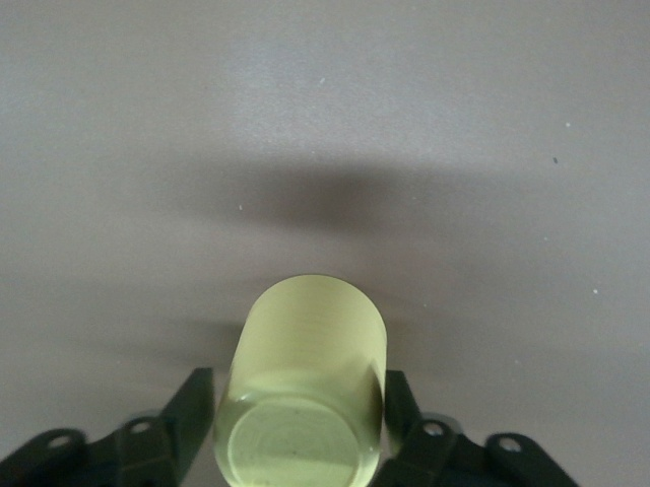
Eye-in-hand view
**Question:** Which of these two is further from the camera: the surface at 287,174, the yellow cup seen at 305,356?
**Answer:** the surface at 287,174

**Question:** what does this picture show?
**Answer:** a pale yellow cup-like object sits between the two black fingers of a gripper, over a plain grey surface.

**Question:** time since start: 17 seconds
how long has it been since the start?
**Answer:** 17 seconds

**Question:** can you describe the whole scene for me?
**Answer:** a smooth grey surface fills most of the view, with soft shadows and a few tiny specks on it. at the bottom, two black gripper fingers are on either side of a pale yellow, cup-shaped object.

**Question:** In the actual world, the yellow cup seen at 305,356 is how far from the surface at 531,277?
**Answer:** 128 millimetres

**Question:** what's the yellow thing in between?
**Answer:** the two black gripper fingers

